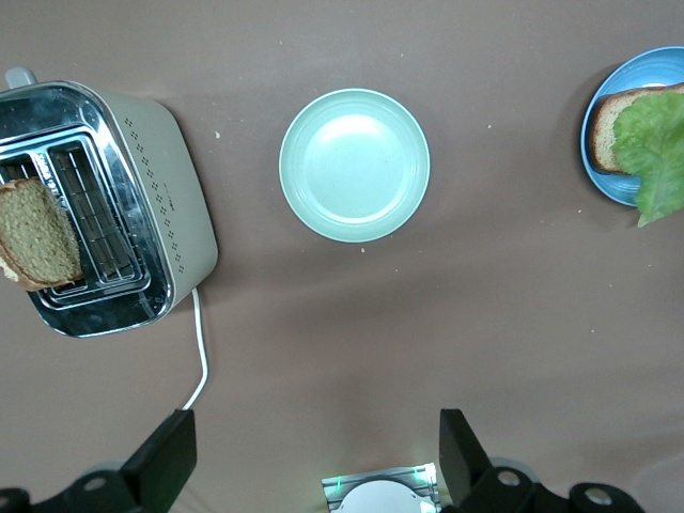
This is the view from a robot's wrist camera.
### From this photo, how wide is the mint-green plate at (355, 155)?
Something like 7.8 inches.

### Which sits further from the lens, the mint-green plate at (355, 155) or the bread slice at (39, 246)?
My answer is the mint-green plate.

### Depth-wise, which is further back, the blue plate at (658, 66) or the toaster?
The blue plate, by depth.

